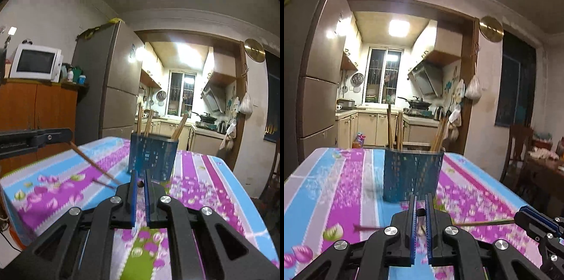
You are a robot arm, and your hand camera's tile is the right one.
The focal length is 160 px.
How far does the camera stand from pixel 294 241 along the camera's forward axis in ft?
0.616

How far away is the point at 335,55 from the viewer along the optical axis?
101.3 cm

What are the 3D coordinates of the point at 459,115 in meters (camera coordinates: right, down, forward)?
(0.392, -0.266, 1.751)

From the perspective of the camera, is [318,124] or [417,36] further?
[417,36]

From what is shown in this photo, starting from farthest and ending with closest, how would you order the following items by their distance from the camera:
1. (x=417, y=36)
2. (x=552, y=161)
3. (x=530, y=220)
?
(x=417, y=36) > (x=552, y=161) > (x=530, y=220)

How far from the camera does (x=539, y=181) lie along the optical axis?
102.6 cm

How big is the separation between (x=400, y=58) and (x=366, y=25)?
1.362m

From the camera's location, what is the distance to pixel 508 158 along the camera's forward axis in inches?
75.77

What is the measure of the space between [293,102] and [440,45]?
1.658m

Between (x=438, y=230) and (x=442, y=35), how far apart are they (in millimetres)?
2106

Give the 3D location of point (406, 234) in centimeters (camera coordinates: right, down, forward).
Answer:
(-0.9, 4.9, 7.5)

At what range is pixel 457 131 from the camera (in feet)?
5.845

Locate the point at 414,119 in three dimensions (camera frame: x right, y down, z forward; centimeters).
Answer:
(-11.5, -25.4, 200.1)

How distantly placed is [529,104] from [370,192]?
2.487 m

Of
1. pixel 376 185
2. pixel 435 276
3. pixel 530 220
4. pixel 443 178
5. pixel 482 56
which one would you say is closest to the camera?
pixel 530 220

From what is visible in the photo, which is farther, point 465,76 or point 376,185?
point 465,76

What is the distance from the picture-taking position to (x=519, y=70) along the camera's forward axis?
1856 millimetres

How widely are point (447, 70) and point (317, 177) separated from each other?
229.3 centimetres

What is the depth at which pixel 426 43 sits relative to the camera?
2040mm

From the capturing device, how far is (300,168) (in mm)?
469

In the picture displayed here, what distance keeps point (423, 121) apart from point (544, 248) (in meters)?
1.854

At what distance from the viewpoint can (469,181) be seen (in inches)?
23.14

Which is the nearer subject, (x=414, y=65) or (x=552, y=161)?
(x=552, y=161)
